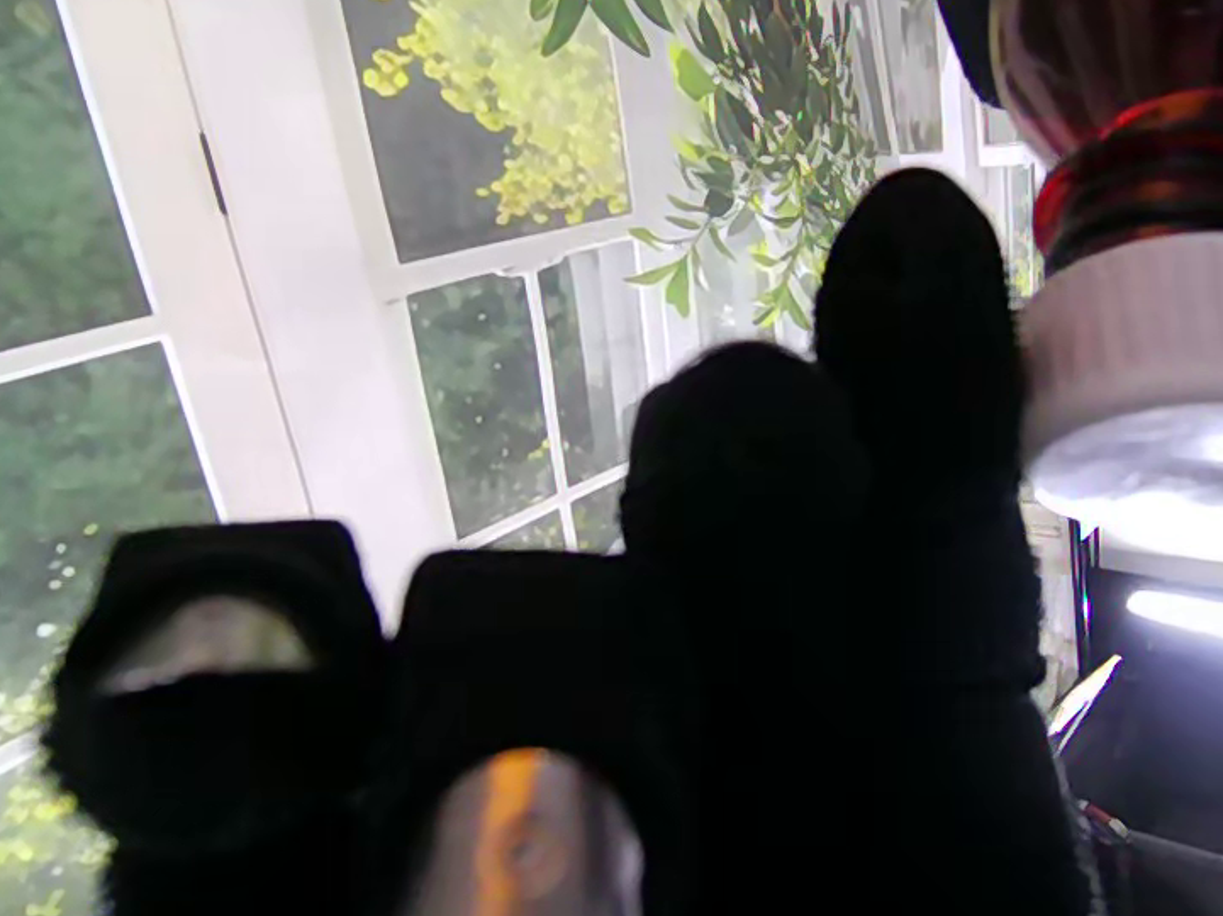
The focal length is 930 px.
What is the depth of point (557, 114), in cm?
60.1
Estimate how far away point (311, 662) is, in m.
0.076
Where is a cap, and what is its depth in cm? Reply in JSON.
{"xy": [1189, 343], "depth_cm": 10.3}
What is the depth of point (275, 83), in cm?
46.6
